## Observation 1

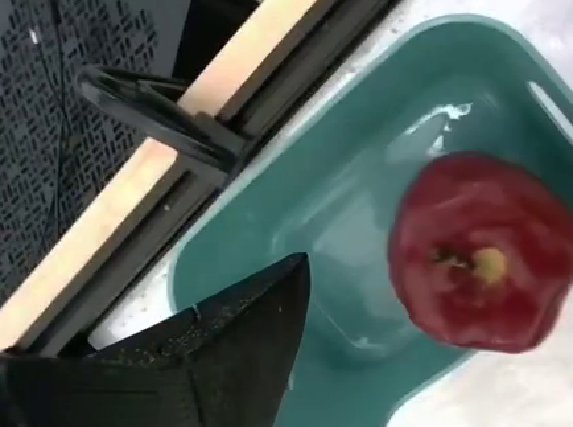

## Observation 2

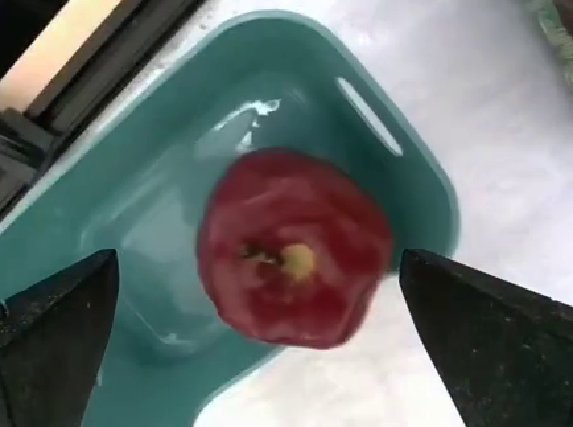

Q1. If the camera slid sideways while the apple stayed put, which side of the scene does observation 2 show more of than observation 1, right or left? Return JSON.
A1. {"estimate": "right"}

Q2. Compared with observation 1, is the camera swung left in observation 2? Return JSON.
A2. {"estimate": "no"}

